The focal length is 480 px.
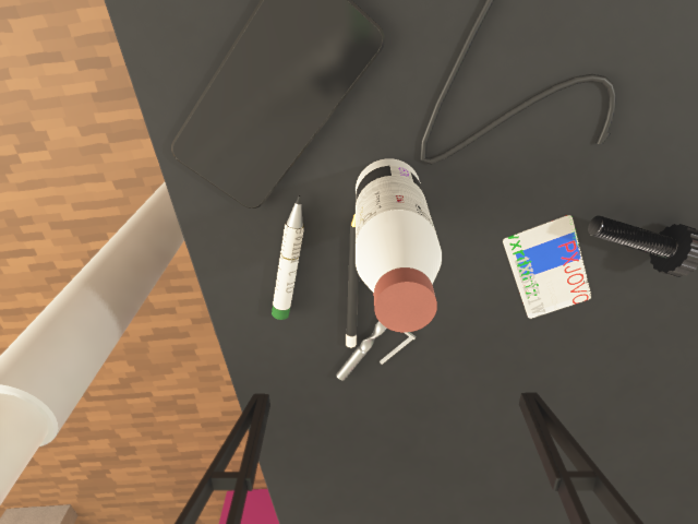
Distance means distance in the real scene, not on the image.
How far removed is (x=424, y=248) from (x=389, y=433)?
308 millimetres

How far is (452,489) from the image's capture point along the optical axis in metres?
0.542

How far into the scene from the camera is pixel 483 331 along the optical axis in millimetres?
424

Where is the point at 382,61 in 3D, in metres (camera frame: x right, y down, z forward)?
(0.022, -0.131, 0.311)

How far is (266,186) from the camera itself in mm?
348

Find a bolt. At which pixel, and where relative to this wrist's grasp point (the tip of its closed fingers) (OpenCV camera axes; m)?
[665, 247], offset (0.218, -0.053, 0.201)

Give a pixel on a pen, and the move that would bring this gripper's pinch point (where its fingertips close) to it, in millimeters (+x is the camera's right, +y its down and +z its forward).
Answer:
(352, 290), offset (-11, -18, 246)

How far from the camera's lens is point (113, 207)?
114.1 cm

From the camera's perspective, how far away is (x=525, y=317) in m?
0.416

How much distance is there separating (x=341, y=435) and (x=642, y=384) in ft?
0.978

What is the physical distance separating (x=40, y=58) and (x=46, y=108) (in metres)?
0.102

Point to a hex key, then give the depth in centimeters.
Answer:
(399, 347), 43.1 centimeters

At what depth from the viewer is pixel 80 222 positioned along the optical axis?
3.809ft

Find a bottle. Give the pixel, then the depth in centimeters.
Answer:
[396, 245], 24.6 centimeters

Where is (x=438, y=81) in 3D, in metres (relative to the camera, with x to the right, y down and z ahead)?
(0.060, -0.120, 0.317)

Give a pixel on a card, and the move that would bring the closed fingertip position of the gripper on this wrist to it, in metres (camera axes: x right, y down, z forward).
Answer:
[548, 266], offset (0.148, -0.038, 0.241)

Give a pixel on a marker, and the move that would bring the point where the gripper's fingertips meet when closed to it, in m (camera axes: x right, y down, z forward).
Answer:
[288,262], offset (-0.061, -0.042, 0.226)

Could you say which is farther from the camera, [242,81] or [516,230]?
[516,230]

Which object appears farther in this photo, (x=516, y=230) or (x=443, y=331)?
(x=443, y=331)

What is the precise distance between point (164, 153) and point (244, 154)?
0.061 metres

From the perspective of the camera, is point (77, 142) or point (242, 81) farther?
point (77, 142)

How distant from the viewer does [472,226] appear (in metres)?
0.372

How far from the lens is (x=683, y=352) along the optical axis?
0.434m
